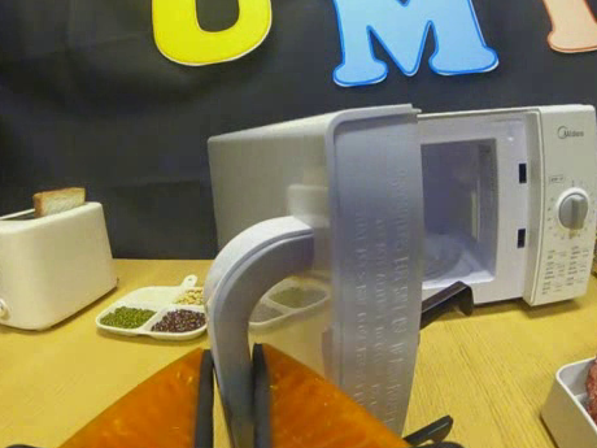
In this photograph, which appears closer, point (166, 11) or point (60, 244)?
point (60, 244)

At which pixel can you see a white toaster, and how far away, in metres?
(39, 266), 0.459 metres

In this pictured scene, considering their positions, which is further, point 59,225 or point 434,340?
point 59,225

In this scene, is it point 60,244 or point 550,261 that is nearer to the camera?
point 550,261

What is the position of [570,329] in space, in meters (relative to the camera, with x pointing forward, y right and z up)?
(0.357, 0.281, -0.128)

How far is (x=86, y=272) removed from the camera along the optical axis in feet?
1.763

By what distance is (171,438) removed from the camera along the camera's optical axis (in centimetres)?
8.7

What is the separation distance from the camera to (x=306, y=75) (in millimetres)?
789

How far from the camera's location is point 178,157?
0.830 m

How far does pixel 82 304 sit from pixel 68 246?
0.324 feet

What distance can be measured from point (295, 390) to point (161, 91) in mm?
841

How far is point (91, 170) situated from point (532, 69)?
963mm

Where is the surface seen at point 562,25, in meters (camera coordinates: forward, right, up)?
(0.672, 0.581, 0.445)

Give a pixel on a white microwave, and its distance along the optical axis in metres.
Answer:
(539, 199), 0.368 metres

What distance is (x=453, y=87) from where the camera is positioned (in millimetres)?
754

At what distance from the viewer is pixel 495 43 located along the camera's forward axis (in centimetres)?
72.3

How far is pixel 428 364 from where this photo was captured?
35.7cm

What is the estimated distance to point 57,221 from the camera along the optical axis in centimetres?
48.8

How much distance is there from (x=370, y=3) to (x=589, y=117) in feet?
1.922
